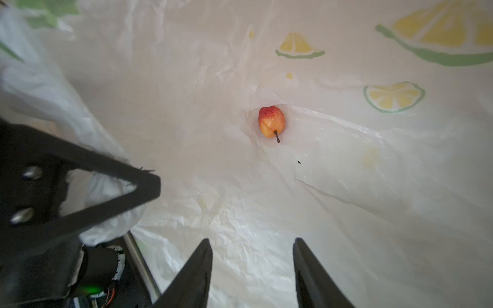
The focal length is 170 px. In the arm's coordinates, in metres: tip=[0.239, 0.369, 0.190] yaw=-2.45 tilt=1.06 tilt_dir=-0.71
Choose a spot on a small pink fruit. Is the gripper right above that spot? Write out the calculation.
Small pink fruit: at (271, 117)
Going straight down, the gripper lands at: (288, 260)
Error right in the picture ≈ 0.001 m
Error up in the picture ≈ 0.206 m
Picture right, in the arm's axes = (cos(yaw), sin(yaw)) = (cos(-2.45), sin(-2.45)) = (-0.770, -0.638)
Picture up, in the arm's axes = (-sin(yaw), cos(yaw)) = (0.638, -0.770)
Move = error right * picture right + error up * picture up = 0.001 * (-0.770, -0.638) + 0.206 * (0.638, -0.770) = (0.131, -0.159) m
Target = tip + move = (0.239, 0.369) + (0.131, -0.159) = (0.370, 0.210) m
Distance to move = sqrt(0.131^2 + (-0.159)^2) = 0.206 m
Lined up (within 0.02 m)? 0.206 >= 0.02, so no
